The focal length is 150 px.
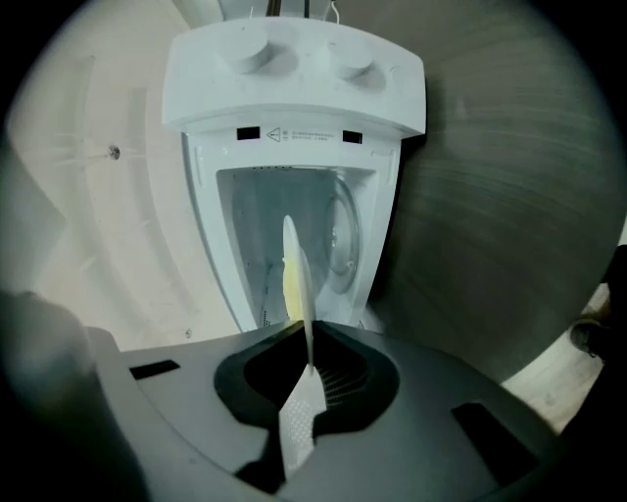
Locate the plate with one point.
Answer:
(295, 278)

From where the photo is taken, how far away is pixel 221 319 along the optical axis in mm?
3445

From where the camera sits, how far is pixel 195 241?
371.1 centimetres

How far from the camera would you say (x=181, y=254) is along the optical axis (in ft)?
10.232

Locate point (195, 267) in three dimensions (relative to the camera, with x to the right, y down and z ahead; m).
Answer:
(-3.417, 0.497, 3.613)

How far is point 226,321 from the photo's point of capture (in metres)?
3.444

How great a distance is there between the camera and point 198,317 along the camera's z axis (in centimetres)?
323.0

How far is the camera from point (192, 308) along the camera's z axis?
3.221 m

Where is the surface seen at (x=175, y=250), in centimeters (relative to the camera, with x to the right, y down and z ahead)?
(-343.6, 1.2, 291.2)

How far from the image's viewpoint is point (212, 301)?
3740mm

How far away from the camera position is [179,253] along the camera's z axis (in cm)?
304.8
